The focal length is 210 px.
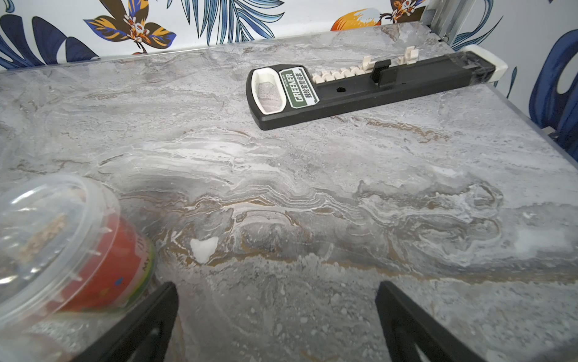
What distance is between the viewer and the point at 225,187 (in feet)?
0.59

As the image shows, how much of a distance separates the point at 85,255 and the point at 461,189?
0.25 metres

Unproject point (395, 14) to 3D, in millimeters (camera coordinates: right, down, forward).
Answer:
(185, -271, 365)

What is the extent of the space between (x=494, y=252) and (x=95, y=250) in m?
0.23

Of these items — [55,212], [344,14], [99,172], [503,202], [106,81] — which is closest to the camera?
[55,212]

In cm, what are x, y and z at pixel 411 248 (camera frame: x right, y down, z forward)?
(8.2, 4.2, 14.3)

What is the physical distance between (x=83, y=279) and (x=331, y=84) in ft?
0.80

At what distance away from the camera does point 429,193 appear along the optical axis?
0.558 ft

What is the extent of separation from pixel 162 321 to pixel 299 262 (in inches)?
3.32

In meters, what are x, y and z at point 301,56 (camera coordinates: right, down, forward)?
(0.018, -0.169, 0.298)

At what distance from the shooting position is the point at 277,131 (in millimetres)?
217

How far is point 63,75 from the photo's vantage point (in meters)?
0.30

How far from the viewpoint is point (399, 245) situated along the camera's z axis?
146 millimetres

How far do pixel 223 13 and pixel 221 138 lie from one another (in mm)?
256

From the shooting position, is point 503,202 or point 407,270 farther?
point 503,202

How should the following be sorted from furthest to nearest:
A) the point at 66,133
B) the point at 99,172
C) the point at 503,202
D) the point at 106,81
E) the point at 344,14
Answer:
the point at 344,14, the point at 106,81, the point at 66,133, the point at 99,172, the point at 503,202

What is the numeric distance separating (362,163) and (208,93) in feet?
0.67

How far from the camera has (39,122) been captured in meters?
0.24

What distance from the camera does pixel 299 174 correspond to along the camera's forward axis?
0.606ft

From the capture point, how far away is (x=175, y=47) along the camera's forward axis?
1.207 feet

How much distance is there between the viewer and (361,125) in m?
0.22

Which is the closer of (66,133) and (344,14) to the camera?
(66,133)

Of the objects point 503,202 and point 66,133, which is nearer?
point 503,202
